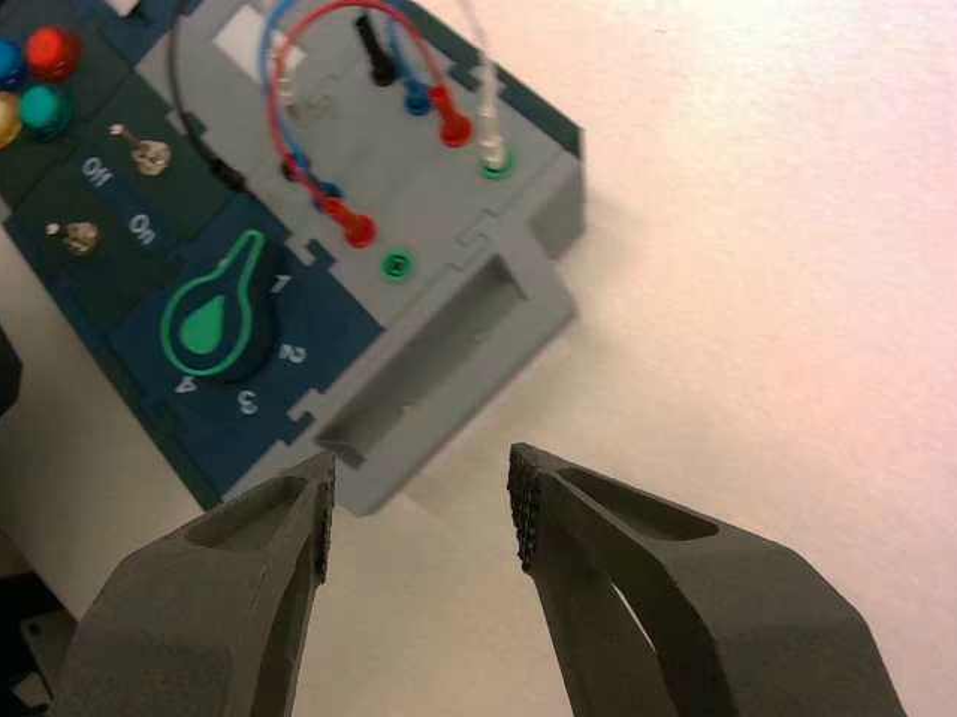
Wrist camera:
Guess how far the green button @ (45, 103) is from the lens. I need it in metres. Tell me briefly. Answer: Looks like 0.327 m.
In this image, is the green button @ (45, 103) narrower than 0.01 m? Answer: no
